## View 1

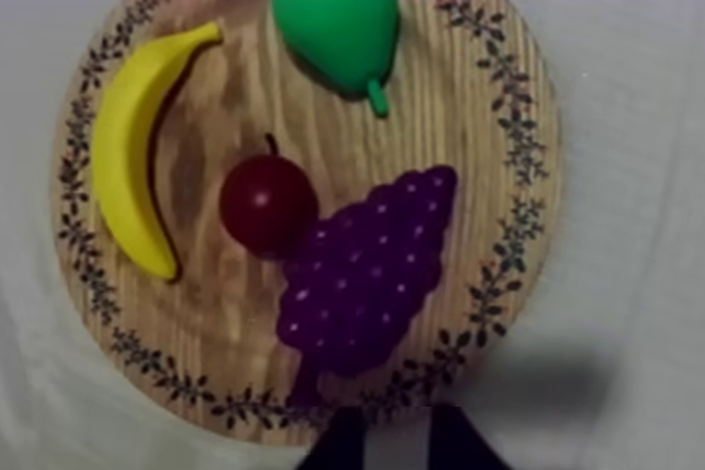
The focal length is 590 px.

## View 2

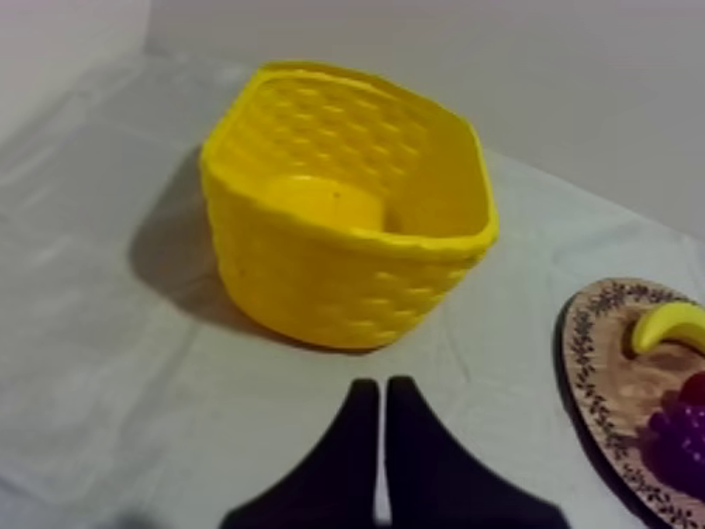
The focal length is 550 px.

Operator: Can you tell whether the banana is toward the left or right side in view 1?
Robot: left
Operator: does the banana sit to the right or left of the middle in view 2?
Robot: right
